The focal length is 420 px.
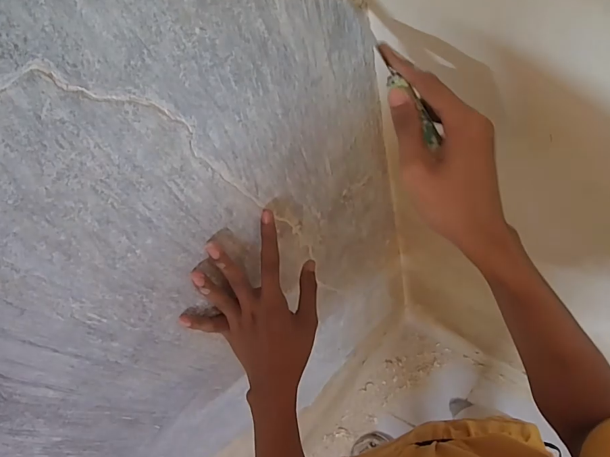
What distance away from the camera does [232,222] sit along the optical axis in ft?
1.174

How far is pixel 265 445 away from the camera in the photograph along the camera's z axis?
0.407m

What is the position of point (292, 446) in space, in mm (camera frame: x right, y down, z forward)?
(-21, 236, 409)

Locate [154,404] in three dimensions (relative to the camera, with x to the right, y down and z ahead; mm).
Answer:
(-170, 194, 408)

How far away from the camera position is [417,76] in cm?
27.7

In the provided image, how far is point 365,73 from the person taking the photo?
388 millimetres

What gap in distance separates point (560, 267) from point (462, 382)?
1094 millimetres

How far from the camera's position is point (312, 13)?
11.15 inches

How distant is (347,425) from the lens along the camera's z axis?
4.846 feet

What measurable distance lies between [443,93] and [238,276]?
0.240m

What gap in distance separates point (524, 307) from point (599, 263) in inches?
9.44

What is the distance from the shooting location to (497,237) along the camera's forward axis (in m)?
0.267

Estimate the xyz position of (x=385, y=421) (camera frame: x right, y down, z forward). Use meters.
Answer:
(0.281, 0.740, 1.443)

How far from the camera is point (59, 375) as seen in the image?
0.886 ft

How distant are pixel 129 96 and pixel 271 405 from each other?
32.8 cm

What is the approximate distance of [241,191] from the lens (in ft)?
1.126

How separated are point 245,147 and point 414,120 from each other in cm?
12.9

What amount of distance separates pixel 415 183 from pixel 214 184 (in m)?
0.149
